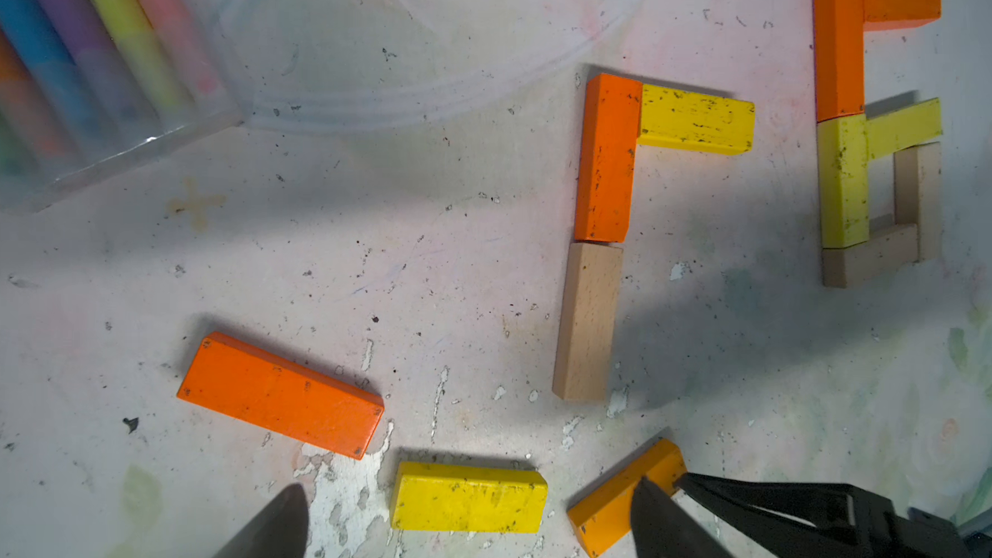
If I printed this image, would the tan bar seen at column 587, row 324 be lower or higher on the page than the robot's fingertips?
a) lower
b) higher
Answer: b)
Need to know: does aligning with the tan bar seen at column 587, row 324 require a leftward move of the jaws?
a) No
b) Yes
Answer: a)
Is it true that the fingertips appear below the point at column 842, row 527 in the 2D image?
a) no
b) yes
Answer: a)
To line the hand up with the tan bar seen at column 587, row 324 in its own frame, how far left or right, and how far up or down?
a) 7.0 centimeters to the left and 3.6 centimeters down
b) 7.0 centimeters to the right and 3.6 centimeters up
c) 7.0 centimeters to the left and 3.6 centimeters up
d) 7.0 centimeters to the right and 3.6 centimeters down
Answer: d)
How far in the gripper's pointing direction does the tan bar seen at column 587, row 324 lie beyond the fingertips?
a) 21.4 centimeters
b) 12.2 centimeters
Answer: b)
